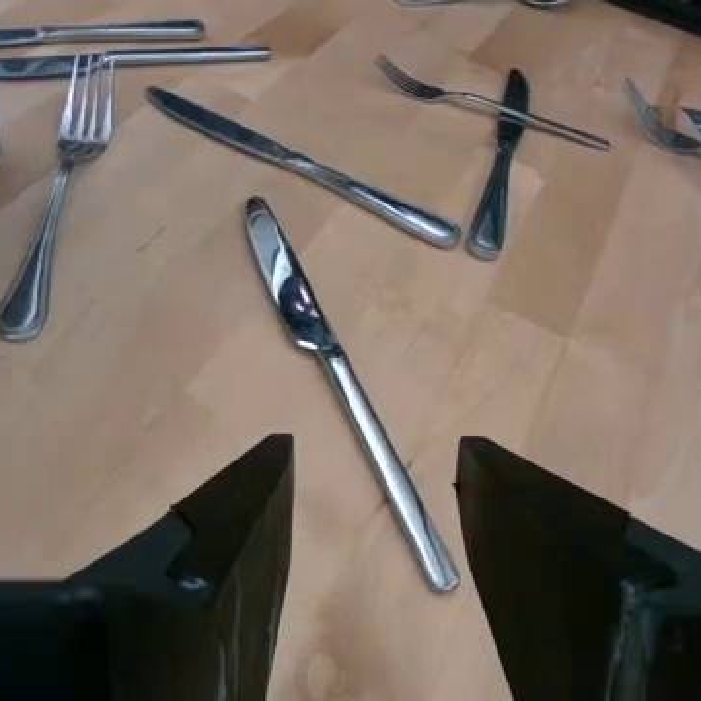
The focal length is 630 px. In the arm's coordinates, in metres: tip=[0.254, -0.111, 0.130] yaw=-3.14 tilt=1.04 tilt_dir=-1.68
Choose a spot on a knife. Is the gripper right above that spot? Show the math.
Knife: pixel (285, 281)
Spot straight below the gripper: (255, 661)
Offset right in the picture ~ 0.005 m
Offset up in the picture ~ 0.170 m
Picture right, in the arm's axes = (cos(yaw), sin(yaw)) = (cos(-3.14), sin(-3.14)) = (-1.000, -0.002)
Picture up, in the arm's axes = (-sin(yaw), cos(yaw)) = (0.002, -1.000)
Move = offset right * picture right + offset up * picture up = 0.005 * (-1.000, -0.002) + 0.170 * (0.002, -1.000) = (-0.005, -0.170) m
Goal = tip + move = (0.254, -0.111) + (-0.005, -0.170) = (0.249, -0.281) m
Length of the move = sqrt((-0.005)**2 + (-0.170)**2) = 0.170 m
Lined up (within 0.02 m)? 0.170 >= 0.02, so no
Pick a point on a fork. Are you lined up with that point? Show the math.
Fork: pixel (86, 125)
Spot straight below the gripper: (255, 661)
Offset right in the picture ~ -0.114 m
Offset up in the picture ~ 0.281 m
Picture right, in the arm's axes = (cos(yaw), sin(yaw)) = (cos(-3.14), sin(-3.14)) = (-1.000, -0.002)
Picture up, in the arm's axes = (-sin(yaw), cos(yaw)) = (0.002, -1.000)
Move = offset right * picture right + offset up * picture up = -0.114 * (-1.000, -0.002) + 0.281 * (0.002, -1.000) = (0.115, -0.281) m
Goal = tip + move = (0.254, -0.111) + (0.115, -0.281) = (0.369, -0.392) m
Length of the move = sqrt(0.115**2 + (-0.281)**2) = 0.304 m
Lined up (within 0.02 m)? 0.304 >= 0.02, so no
